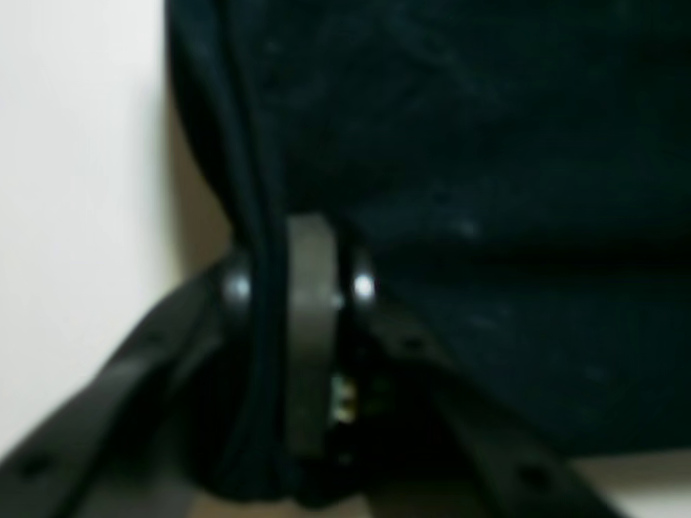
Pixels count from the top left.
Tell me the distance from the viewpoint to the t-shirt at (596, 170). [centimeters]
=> 15.3 centimeters
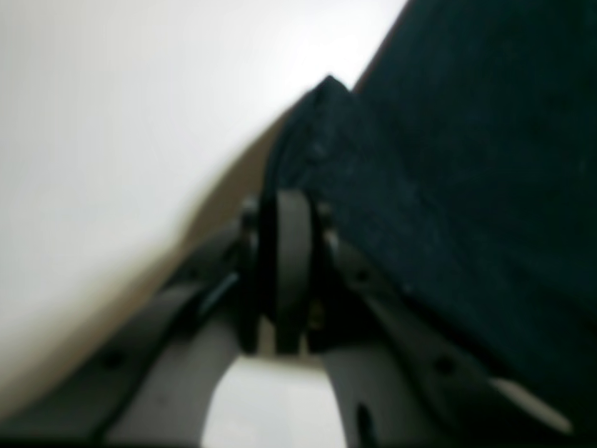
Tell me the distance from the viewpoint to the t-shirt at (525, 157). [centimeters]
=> 18.9 centimeters
